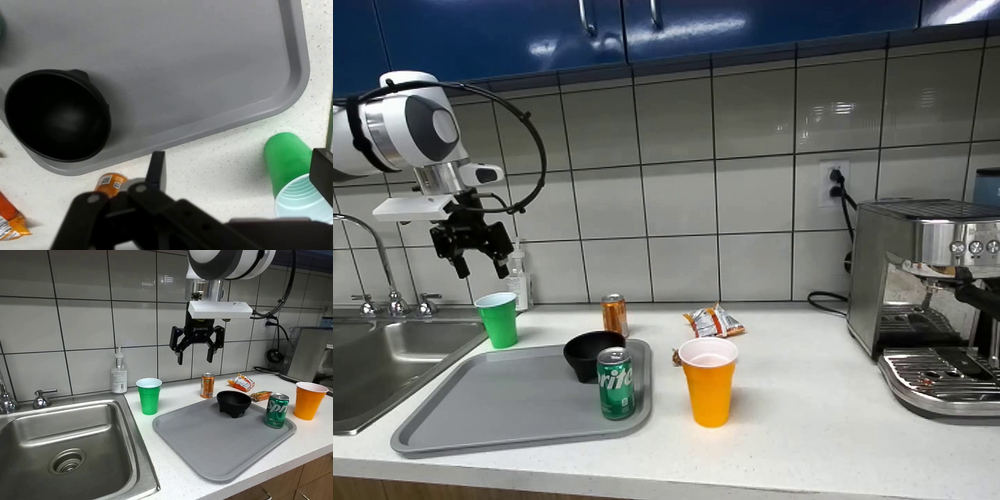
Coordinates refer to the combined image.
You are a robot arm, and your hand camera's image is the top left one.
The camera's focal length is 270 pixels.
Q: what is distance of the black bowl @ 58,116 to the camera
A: Close to 36.7 centimeters.
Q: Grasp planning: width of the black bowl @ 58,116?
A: Maybe 12.2 centimeters.
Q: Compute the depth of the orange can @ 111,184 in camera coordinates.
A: 41.6 centimeters from the camera.
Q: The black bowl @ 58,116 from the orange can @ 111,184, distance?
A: Around 12.7 centimeters.
